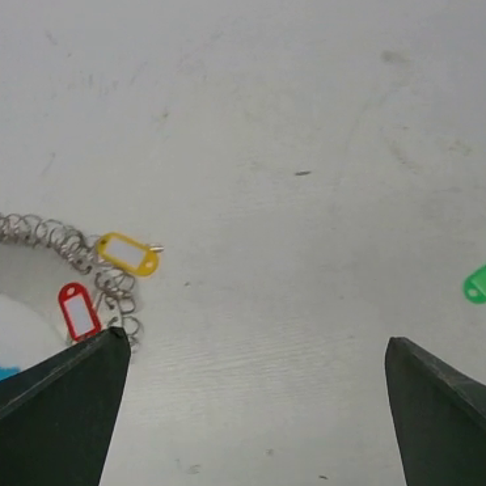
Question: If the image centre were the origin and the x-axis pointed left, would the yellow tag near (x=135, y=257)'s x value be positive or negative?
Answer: Positive.

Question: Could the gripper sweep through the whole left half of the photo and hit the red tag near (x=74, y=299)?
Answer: Yes.

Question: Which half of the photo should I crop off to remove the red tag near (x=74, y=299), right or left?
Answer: Left.

